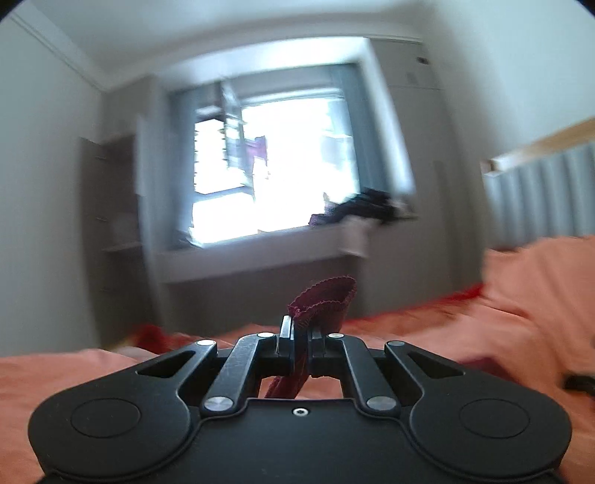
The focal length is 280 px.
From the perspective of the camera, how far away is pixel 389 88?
179.9cm

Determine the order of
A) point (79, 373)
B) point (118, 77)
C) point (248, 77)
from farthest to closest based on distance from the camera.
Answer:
point (248, 77) > point (118, 77) > point (79, 373)

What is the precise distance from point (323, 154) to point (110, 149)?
2.009 m

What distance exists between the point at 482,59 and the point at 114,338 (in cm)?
335.2

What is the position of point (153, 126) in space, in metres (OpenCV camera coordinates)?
(-1.217, -1.058, 1.848)

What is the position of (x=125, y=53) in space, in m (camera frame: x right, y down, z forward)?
(-1.549, -1.765, 1.544)

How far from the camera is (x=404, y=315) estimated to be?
4.053ft

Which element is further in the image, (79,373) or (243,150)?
(243,150)

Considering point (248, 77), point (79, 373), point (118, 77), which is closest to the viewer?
point (79, 373)

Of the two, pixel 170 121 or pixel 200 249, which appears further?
pixel 170 121

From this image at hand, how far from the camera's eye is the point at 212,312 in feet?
7.506

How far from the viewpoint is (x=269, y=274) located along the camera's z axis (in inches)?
90.90

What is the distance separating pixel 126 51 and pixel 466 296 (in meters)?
3.116

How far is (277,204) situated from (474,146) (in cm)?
178.3

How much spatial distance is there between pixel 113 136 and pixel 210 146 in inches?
38.10

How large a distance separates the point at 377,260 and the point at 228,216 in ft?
4.615

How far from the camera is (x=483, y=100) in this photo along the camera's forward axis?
4.513 feet

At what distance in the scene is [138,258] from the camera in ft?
7.345

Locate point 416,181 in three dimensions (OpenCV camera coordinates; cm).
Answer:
(80.7, -53.0, 180.8)

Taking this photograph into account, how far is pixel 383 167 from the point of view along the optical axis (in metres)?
2.245

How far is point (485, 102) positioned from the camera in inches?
53.78

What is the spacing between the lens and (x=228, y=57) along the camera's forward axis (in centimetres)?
187.8

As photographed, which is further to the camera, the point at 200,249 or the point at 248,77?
the point at 248,77
